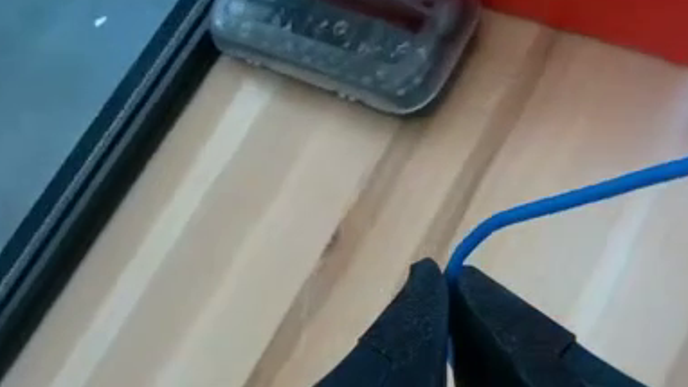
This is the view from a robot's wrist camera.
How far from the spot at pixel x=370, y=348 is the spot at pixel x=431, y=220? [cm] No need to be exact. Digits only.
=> 21
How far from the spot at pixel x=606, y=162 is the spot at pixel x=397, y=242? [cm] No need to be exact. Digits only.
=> 10
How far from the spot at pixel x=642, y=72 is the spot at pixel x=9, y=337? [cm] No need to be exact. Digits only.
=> 38
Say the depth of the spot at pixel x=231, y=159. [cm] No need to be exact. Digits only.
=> 34
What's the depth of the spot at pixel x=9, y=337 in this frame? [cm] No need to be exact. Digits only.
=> 35
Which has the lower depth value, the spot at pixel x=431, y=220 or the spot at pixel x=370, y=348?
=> spot at pixel x=370, y=348
